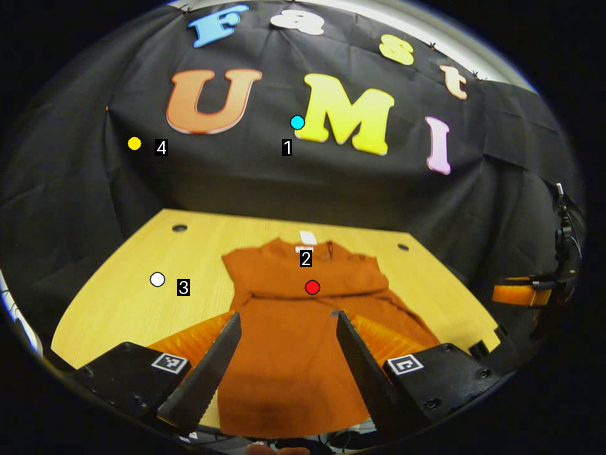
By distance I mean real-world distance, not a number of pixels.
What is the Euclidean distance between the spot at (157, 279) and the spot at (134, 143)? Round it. 22 inches
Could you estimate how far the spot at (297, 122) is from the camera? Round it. 21 inches
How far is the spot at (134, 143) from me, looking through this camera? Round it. 18 inches
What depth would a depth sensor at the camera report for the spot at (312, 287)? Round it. 16 inches
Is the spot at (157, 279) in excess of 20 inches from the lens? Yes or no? no
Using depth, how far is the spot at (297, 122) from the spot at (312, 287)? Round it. 21 inches
